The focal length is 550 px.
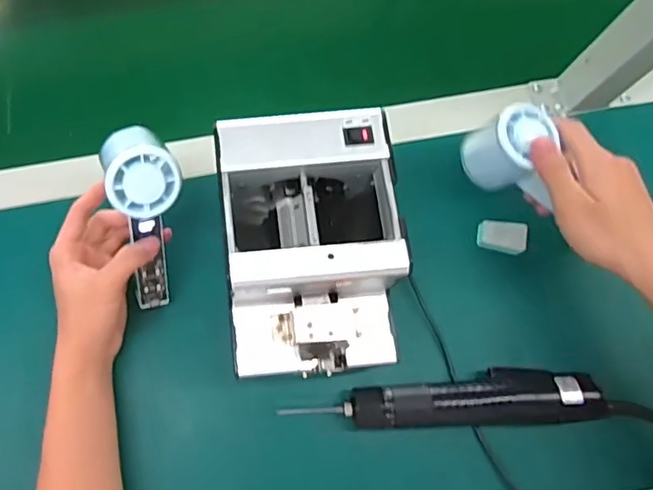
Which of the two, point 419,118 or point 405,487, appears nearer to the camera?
point 405,487

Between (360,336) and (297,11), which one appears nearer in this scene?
(360,336)

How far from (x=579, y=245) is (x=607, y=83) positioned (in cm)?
18.1

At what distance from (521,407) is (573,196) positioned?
173 millimetres

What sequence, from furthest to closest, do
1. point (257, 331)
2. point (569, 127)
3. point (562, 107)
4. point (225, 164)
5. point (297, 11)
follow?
point (297, 11)
point (562, 107)
point (569, 127)
point (257, 331)
point (225, 164)

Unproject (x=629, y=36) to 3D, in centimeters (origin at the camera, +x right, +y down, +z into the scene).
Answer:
(25.2, -17.8, 52.2)

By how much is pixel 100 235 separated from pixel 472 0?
2.135 m

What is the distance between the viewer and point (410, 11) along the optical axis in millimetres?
2420

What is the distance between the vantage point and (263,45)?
948 mm

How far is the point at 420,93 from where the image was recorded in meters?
2.624

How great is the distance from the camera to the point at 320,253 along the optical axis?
0.380 m

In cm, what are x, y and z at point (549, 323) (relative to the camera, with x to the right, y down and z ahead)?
(20.4, 7.4, 56.6)

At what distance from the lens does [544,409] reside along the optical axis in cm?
48.2

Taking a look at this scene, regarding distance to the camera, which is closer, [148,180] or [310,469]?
[148,180]

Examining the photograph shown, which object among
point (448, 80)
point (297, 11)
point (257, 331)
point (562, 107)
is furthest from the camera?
point (448, 80)

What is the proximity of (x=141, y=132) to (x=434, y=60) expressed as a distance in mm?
2290

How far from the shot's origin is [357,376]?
0.528m

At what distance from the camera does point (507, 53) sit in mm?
2351

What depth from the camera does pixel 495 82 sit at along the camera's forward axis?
2463 mm

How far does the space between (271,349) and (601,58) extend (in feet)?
1.329

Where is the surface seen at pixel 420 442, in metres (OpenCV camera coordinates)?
(0.080, 0.178, 0.522)

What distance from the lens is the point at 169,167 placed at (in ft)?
1.324

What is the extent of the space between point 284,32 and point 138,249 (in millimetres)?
639
